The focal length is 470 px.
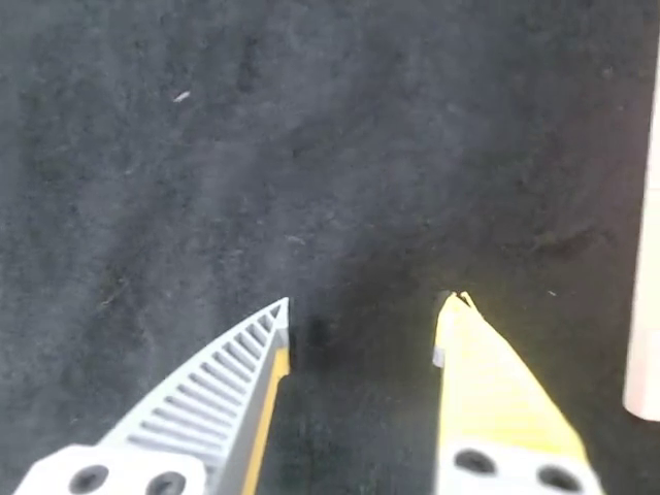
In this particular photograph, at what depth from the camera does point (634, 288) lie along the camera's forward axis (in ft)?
0.43

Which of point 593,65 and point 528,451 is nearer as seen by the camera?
point 528,451

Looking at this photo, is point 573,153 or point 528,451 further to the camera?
point 573,153

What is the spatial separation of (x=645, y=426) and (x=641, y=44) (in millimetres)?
108

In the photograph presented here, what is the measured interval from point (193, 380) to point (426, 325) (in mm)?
67

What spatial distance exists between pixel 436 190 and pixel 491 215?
0.66 inches

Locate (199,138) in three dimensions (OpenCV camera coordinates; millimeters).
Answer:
(-33, -29, 131)

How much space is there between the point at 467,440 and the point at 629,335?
82mm

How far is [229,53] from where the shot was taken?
130mm

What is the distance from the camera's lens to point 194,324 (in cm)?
13.3

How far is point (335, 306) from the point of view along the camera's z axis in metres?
0.13

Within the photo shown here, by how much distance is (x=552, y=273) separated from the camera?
0.435ft

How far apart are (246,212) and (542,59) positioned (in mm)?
93

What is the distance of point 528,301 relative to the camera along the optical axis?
0.13m

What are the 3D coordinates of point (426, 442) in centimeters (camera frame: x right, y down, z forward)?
(3.1, 5.7, 13.4)

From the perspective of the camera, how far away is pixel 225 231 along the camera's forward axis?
0.434 ft

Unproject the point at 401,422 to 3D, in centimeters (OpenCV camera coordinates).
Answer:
(2.3, 5.1, 13.4)

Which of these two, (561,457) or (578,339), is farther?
(578,339)

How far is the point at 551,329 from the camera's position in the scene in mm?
133

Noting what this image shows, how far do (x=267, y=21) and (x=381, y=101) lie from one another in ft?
0.12

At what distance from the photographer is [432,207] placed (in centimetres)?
13.2
